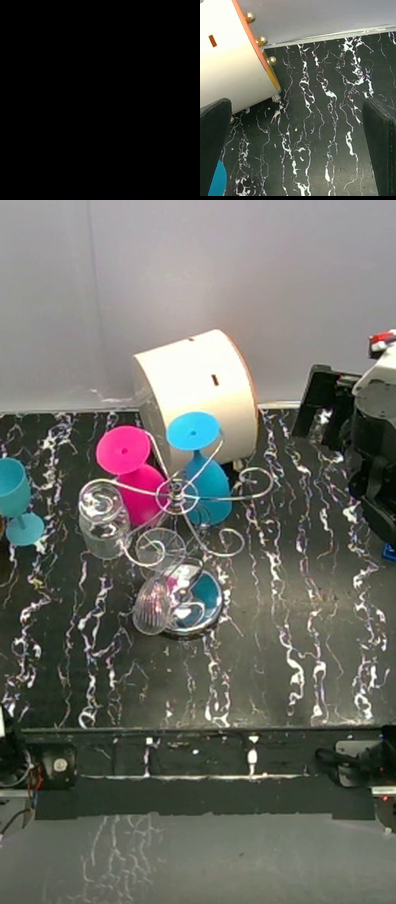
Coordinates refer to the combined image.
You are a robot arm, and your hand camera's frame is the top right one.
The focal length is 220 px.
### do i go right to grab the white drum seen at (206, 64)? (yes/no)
no

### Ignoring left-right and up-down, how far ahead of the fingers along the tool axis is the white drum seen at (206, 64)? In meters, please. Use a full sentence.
The remaining forward travel before the fingers are even with the white drum seen at (206, 64) is 0.17 m.

